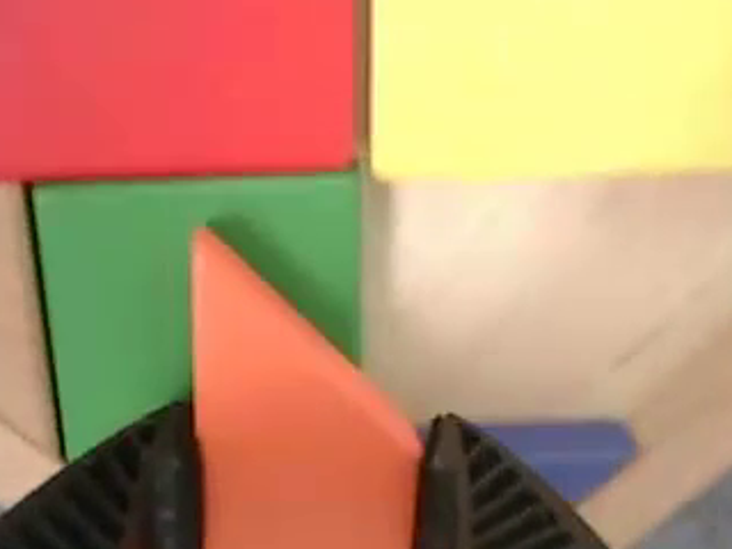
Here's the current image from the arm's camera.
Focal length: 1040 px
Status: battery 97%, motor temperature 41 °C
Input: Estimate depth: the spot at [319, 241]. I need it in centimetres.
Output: Approximately 12.0 centimeters
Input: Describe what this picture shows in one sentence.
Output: A gripper with black ridged fingers holds an orange block with a slanted edge above a wooden tray containing red, yellow, green and blue blocks.
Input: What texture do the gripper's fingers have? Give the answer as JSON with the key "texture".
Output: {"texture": "ridged"}
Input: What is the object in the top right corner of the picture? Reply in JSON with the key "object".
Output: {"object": "yellow block"}
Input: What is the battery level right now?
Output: 97%
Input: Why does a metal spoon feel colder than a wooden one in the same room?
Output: Metal conducts heat away from your hand faster than wood does.
